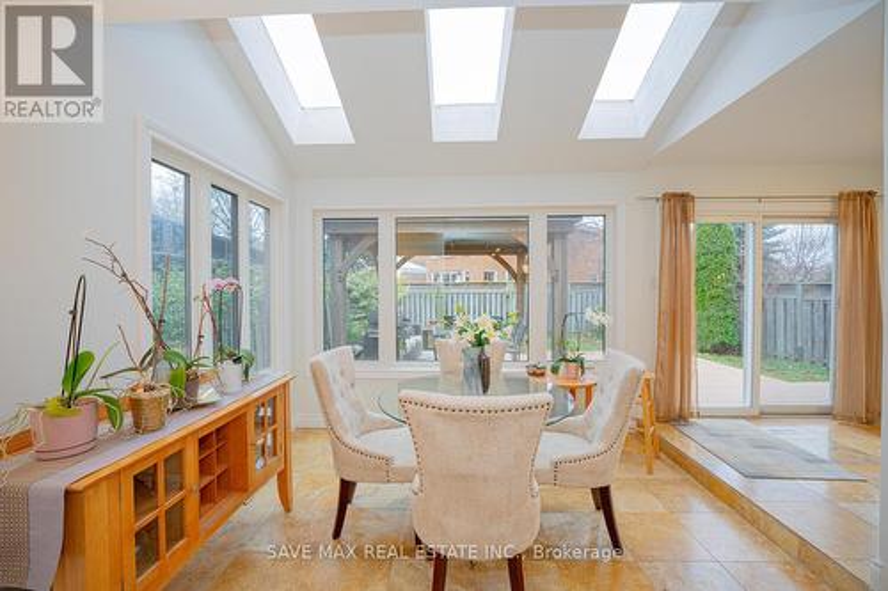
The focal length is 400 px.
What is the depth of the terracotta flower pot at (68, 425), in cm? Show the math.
Edges: (30, 424), (98, 424)
True size ~ 20.9 cm
Size in the image = 98 - 30 = 68 px
Distance from the camera = focal length * true size / size in the image = 400 * 20.9 / 68 = 122.9 cm
